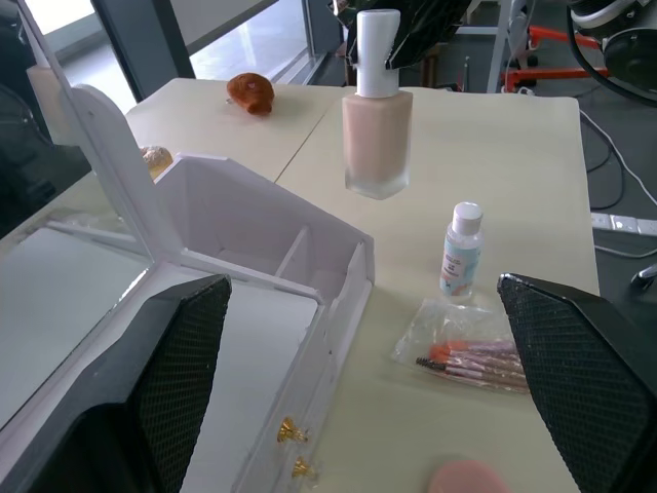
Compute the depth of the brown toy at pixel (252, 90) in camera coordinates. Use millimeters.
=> Approximately 685 mm
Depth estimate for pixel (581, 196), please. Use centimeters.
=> Approximately 47.3 cm
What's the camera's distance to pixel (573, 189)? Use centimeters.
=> Approximately 48.4 cm
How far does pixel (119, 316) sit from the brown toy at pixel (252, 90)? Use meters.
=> Approximately 0.526 m
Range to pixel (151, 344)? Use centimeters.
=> Approximately 6.5 cm
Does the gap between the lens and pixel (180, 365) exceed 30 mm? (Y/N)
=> Y
